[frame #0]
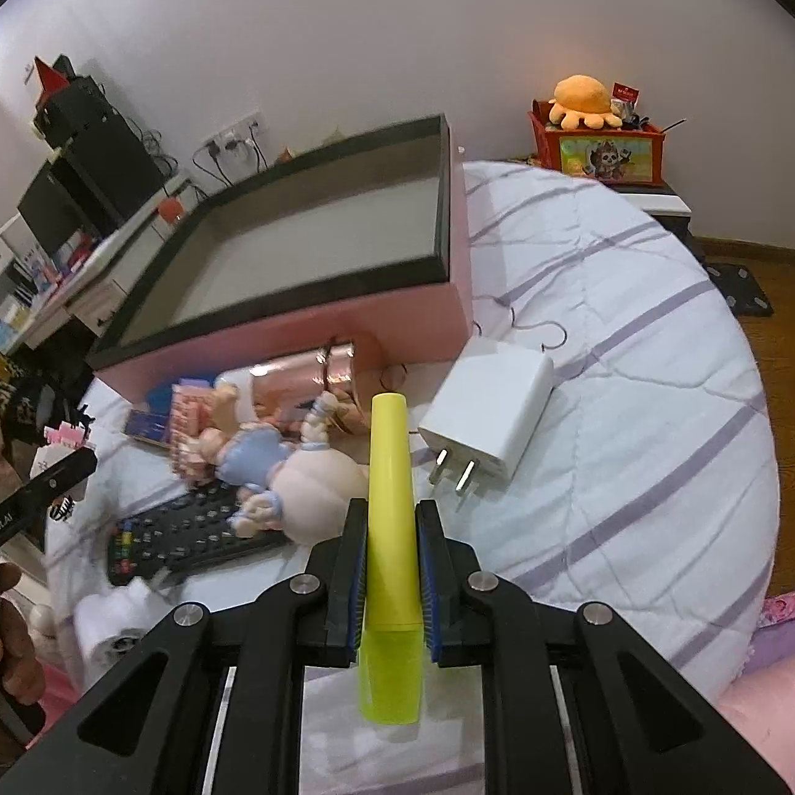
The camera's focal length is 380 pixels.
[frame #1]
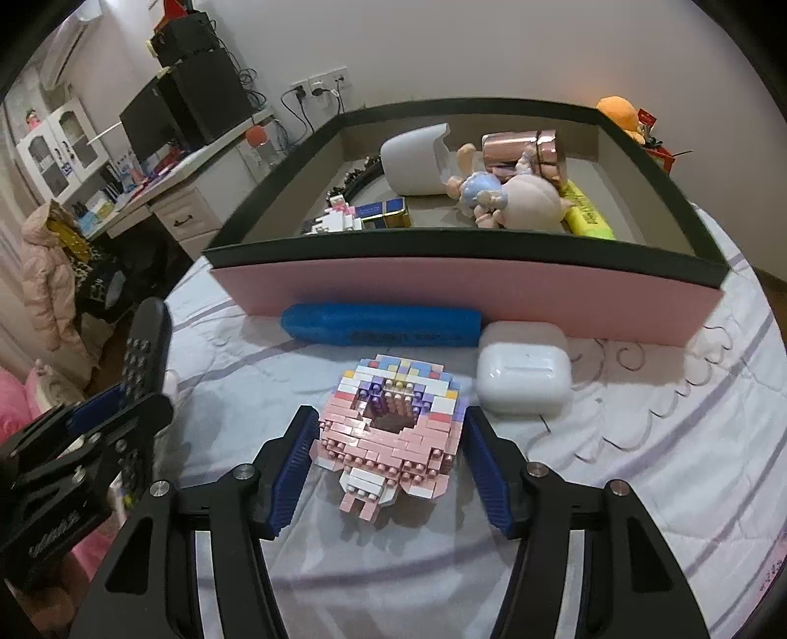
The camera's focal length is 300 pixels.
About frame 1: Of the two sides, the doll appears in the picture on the right.
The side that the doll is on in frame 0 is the left.
